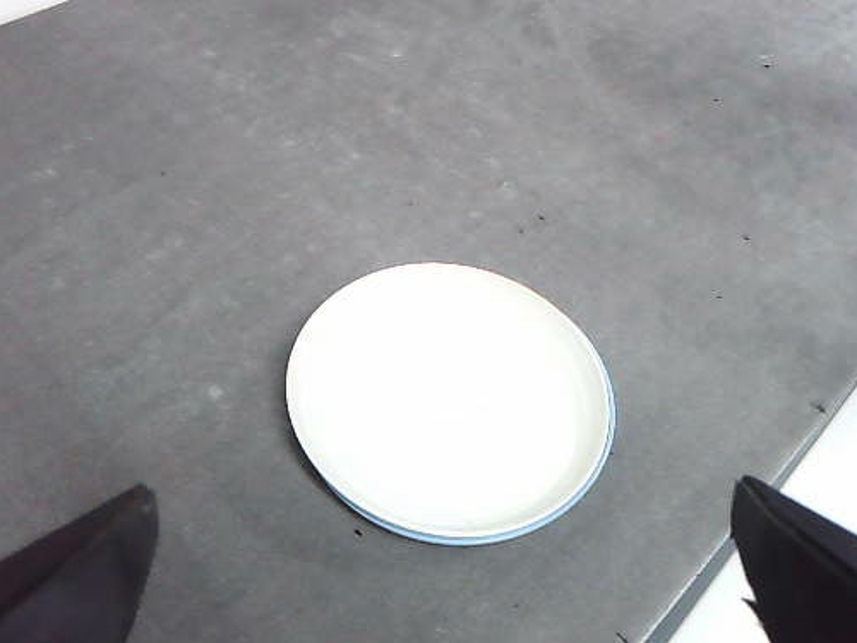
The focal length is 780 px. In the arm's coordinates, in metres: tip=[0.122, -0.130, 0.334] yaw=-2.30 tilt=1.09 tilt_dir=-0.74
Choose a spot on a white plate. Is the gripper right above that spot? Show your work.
White plate: at (453, 400)
Spot straight below the gripper: below the image
Gap right in the image ≈ 0.009 m
Gap up in the image ≈ 0.241 m
Image right, in the arm's axes = (cos(yaw), sin(yaw)) = (cos(-2.30), sin(-2.30)) = (-0.666, -0.746)
Image up, in the arm's axes = (-sin(yaw), cos(yaw)) = (0.746, -0.666)
Move = gap right × image right + gap up × image up = 0.009 × (-0.666, -0.746) + 0.241 × (0.746, -0.666) = (0.174, -0.167) m
Target = tip + move = (0.122, -0.130) + (0.174, -0.167) = (0.296, -0.297) m
Distance to move = √(0.174² + (-0.167)²) = 0.241 m
Lined up (within 0.02 m)? 0.241 ≥ 0.02, so no
